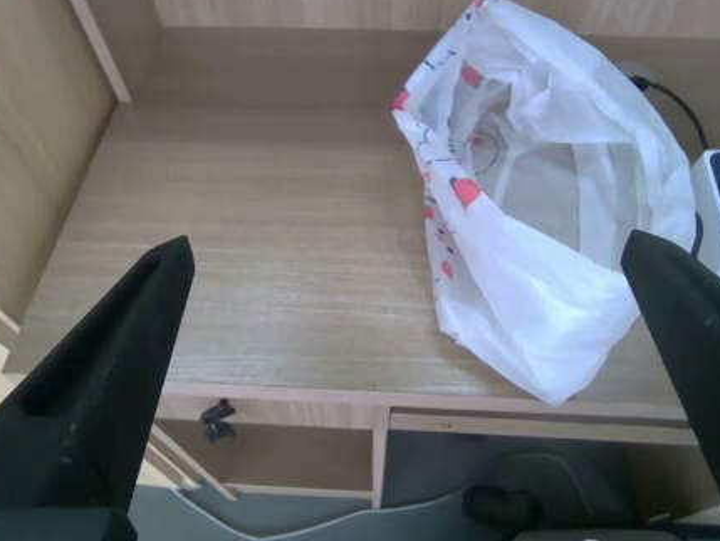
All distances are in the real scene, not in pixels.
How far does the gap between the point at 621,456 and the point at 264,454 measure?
67.7cm

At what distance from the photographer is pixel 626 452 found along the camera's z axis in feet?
3.527

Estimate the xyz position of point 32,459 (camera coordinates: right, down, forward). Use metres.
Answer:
(-0.043, 0.025, 0.072)

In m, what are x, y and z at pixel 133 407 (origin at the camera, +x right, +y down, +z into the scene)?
(-0.040, 0.024, 0.097)

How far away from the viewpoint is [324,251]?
0.496 meters

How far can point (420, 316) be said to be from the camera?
18.13 inches

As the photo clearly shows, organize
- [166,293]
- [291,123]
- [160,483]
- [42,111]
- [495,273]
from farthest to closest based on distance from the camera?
[160,483] > [291,123] > [42,111] > [495,273] > [166,293]

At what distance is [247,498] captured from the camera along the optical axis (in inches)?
40.80

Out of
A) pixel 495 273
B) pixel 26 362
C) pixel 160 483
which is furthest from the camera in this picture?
pixel 160 483

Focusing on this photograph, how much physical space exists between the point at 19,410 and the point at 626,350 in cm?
45.2

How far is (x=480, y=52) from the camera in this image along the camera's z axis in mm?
540

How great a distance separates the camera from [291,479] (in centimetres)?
94.2

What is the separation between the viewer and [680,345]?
0.108 meters

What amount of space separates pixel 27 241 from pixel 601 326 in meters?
0.475

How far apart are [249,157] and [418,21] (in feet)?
0.897

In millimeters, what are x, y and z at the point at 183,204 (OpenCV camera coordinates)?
(-168, -62, 526)

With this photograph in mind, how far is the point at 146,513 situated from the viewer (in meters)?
1.025

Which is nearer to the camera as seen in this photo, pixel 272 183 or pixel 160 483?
pixel 272 183

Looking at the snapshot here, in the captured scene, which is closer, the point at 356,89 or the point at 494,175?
the point at 494,175

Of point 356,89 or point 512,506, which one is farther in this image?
point 512,506

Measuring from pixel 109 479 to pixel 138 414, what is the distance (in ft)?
0.047

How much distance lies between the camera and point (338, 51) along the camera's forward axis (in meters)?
0.655

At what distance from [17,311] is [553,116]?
523 mm
